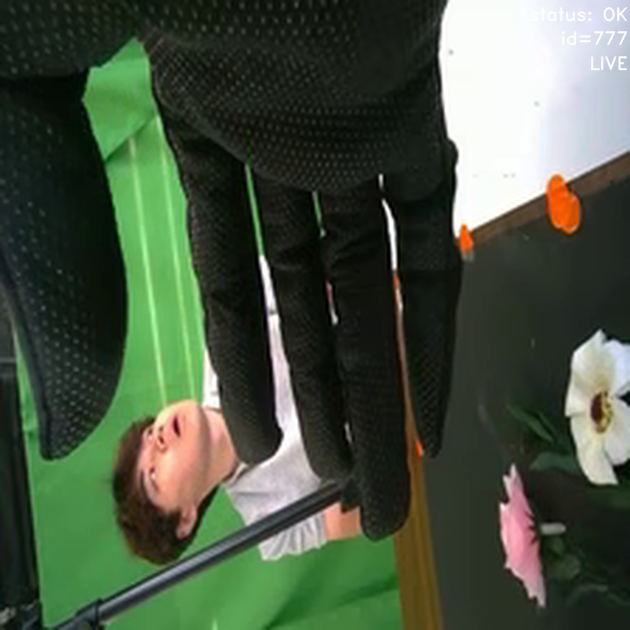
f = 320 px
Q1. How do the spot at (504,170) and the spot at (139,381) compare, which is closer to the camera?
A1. the spot at (504,170)

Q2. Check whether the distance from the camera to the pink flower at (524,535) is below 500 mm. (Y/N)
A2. Y

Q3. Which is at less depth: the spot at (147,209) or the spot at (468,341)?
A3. the spot at (468,341)

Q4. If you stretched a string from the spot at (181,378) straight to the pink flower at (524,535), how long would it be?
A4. 1255 mm

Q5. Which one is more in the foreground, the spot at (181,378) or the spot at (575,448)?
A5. the spot at (575,448)

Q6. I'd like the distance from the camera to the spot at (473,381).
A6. 278 mm

